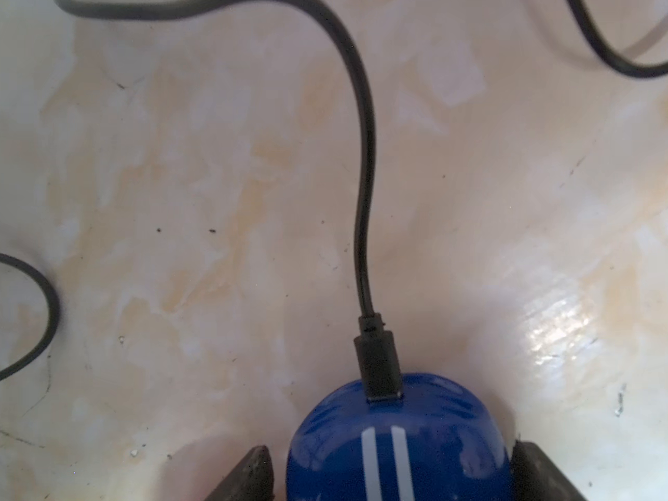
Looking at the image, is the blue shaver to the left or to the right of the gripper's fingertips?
right
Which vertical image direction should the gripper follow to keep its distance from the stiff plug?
down
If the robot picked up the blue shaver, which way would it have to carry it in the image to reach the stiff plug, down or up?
up
